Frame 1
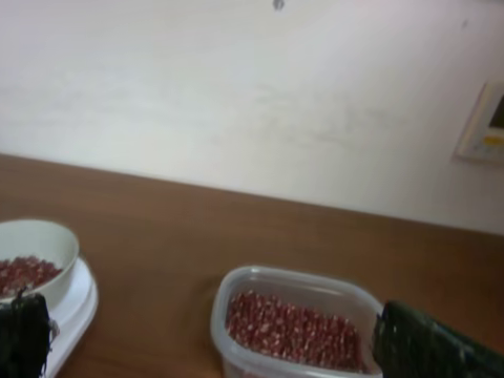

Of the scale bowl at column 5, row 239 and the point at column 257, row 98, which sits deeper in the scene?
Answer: the point at column 257, row 98
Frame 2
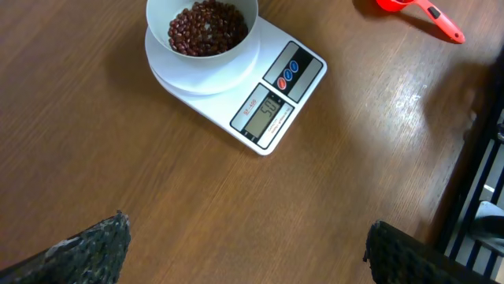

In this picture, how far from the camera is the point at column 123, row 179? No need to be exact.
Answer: 13 inches
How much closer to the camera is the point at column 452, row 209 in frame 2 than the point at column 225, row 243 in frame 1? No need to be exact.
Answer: 8 inches
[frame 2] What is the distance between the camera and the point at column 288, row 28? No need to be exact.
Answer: 14 inches
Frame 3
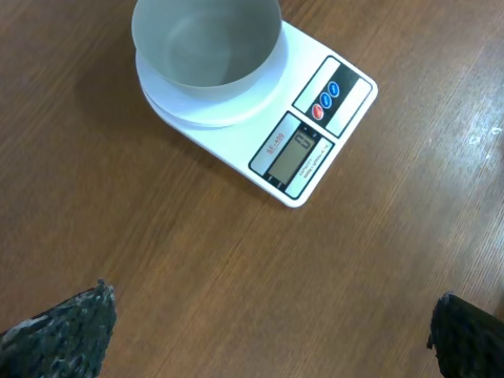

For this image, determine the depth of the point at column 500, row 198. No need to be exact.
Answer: 12 inches
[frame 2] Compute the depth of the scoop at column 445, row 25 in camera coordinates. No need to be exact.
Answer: 14 inches
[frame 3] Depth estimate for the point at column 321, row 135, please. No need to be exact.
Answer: 13 inches
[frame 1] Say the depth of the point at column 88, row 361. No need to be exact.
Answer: 12 inches
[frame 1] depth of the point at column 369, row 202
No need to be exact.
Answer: 26 inches
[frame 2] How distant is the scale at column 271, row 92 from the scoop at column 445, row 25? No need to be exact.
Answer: 11 inches
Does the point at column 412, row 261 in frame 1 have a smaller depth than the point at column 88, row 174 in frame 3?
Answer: nope
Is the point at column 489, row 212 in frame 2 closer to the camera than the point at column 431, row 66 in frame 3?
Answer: yep
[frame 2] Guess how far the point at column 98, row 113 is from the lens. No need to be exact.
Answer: 13 inches
